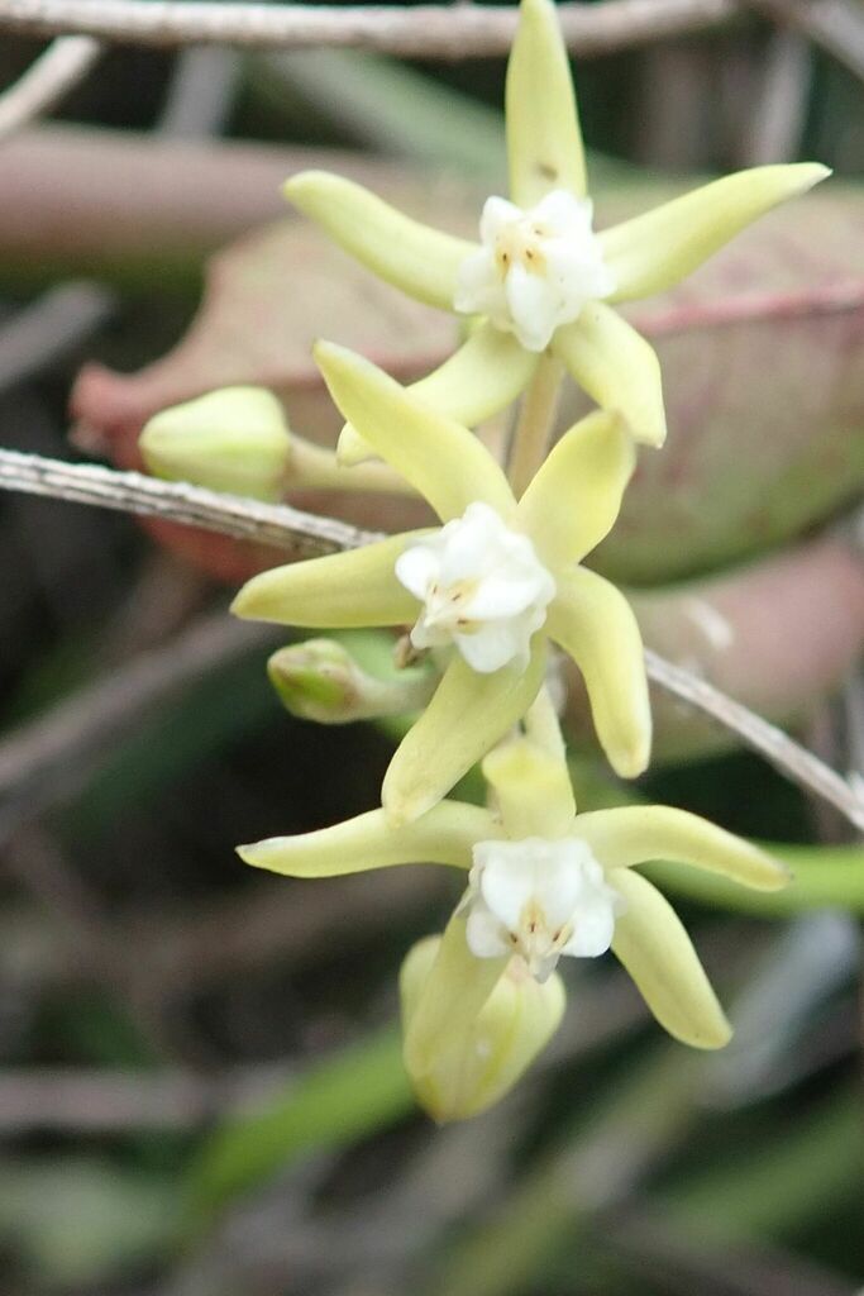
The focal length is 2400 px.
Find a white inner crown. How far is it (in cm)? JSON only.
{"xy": [477, 590], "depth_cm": 8.3}
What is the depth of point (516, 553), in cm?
8.6
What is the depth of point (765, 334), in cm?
11.6
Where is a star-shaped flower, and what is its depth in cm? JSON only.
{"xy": [543, 892], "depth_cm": 8.7}
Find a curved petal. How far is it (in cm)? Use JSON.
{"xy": [377, 843], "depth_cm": 8.6}
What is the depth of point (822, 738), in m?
0.127
